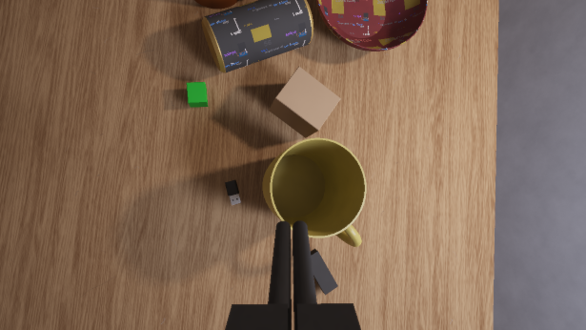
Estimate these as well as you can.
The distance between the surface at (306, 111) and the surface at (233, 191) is 13.3 cm.
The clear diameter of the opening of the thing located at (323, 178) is 9.0 cm.
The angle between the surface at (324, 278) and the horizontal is 0 degrees.
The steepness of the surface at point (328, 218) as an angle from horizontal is 88 degrees.
